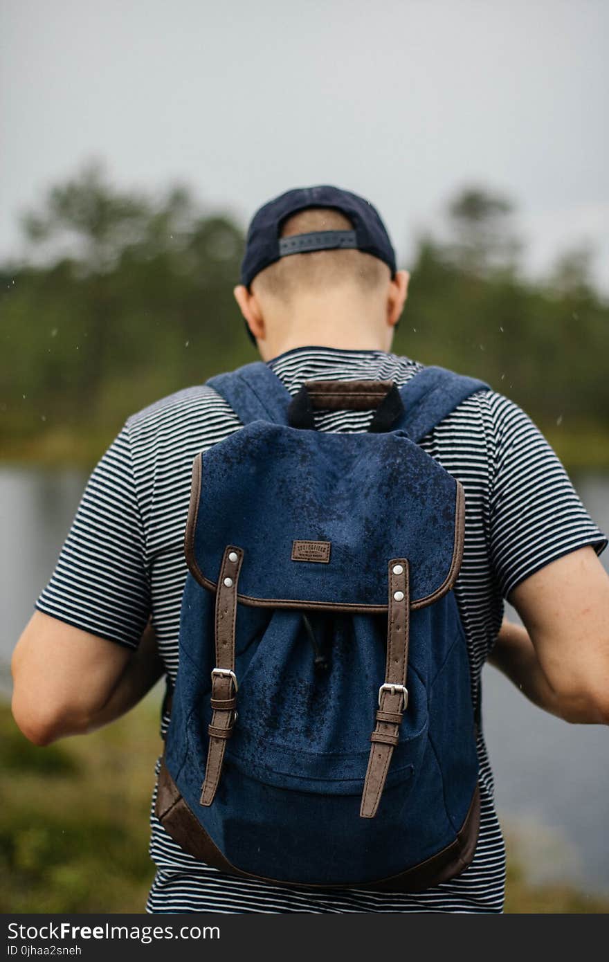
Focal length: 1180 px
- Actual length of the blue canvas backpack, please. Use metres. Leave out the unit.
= 0.49
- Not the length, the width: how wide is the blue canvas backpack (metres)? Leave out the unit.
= 0.28
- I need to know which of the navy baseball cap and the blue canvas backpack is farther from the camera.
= navy baseball cap
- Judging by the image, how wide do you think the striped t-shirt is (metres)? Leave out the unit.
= 0.52
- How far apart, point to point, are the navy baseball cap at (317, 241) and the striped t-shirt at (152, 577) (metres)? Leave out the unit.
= 0.44
